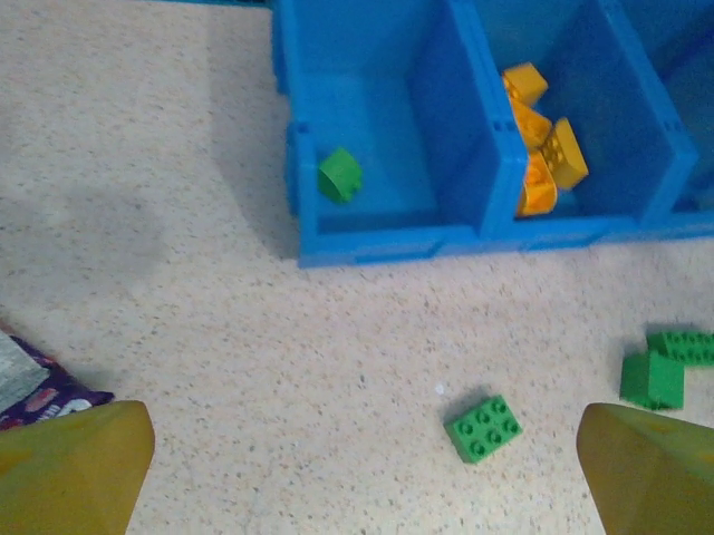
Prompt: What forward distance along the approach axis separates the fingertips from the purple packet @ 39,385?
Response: about 145 mm

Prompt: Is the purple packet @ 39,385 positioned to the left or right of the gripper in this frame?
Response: left

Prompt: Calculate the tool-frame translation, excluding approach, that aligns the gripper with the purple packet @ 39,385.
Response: left: 213 mm, down: 125 mm

